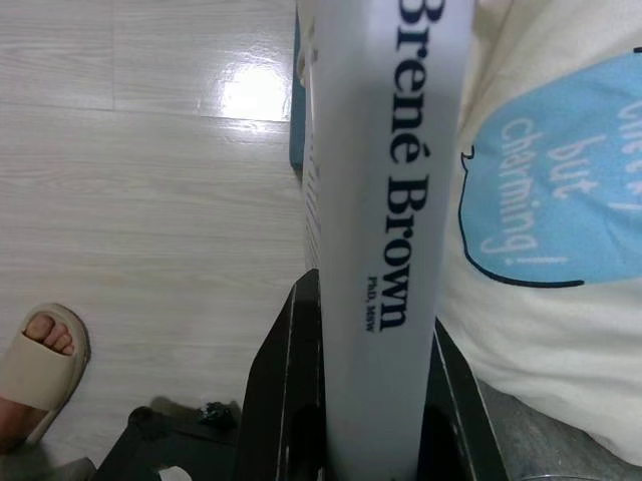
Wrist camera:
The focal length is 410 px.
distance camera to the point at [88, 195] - 0.61 m
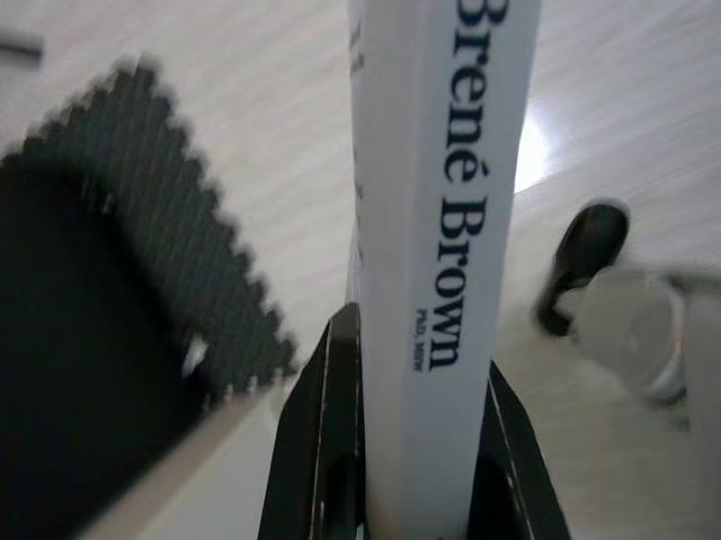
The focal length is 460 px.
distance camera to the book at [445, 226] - 0.05 m
